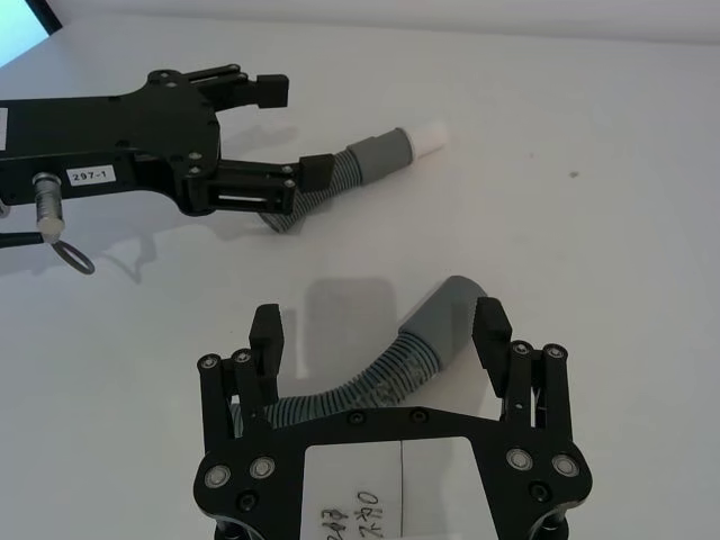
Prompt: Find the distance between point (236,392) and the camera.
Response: About 5.7 inches

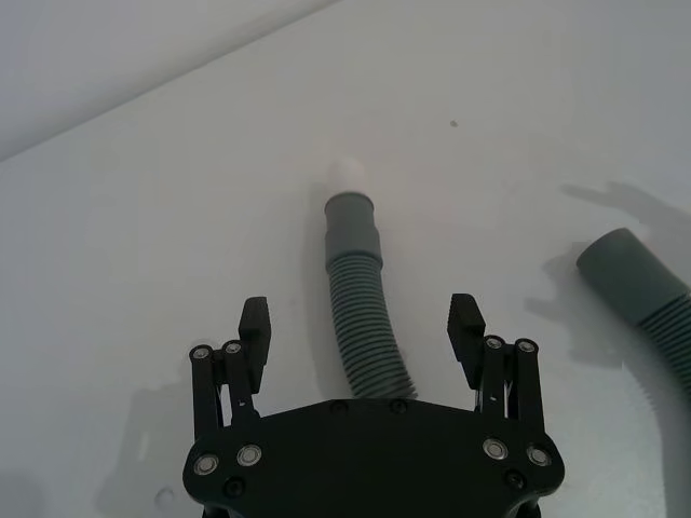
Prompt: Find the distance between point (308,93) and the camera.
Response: About 11.1 inches

